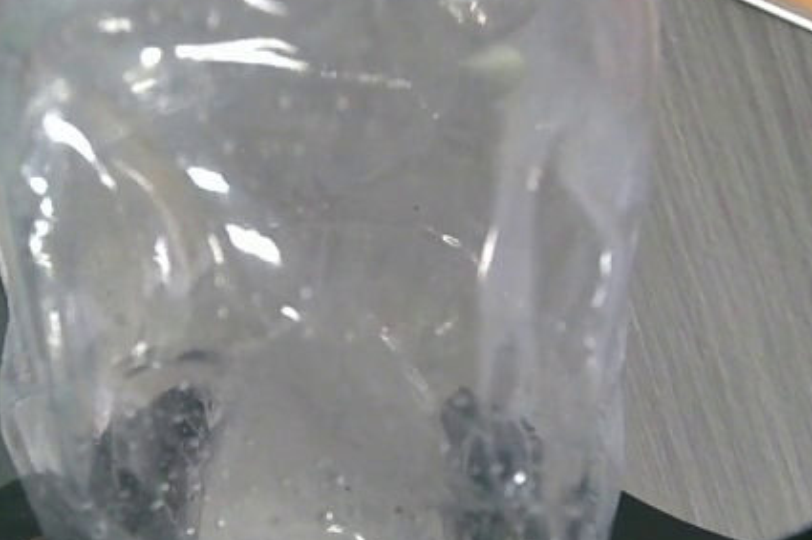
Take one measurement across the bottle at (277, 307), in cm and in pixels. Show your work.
True size ≈ 29.1 cm
Opposite edges: (10, 307), (625, 307)
Size in the image = 625 − 10 = 615 px
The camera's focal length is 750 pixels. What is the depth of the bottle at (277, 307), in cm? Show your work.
Distance from the camera = focal length × true size ÷ size in the image = 750 × 29.1 ÷ 615 = 35.5 cm
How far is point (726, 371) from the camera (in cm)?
36.6
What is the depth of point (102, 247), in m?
0.340
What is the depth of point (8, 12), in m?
0.345
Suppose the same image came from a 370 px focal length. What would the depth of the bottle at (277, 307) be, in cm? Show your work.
Distance from the camera = focal length × true size ÷ size in the image = 370 × 29.1 ÷ 615 = 17.5 cm
